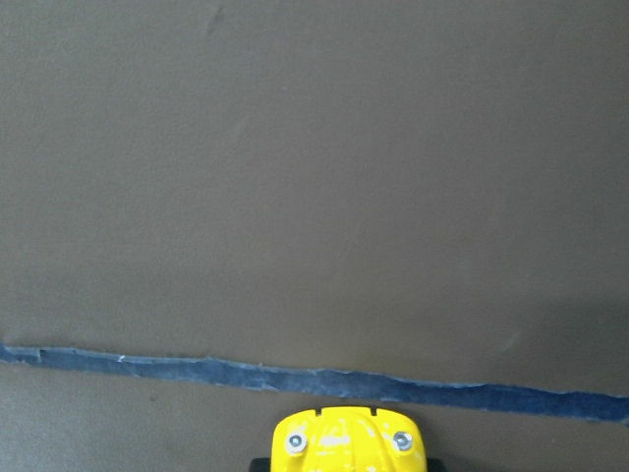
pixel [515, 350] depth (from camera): 14.9 centimeters
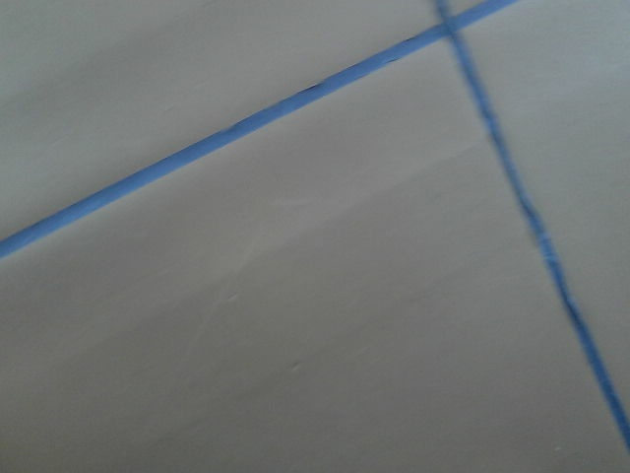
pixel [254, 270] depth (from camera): 31.2 centimeters
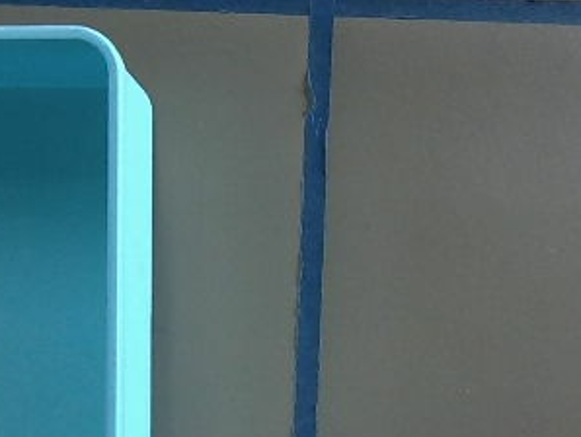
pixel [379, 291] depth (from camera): 38.8 centimeters
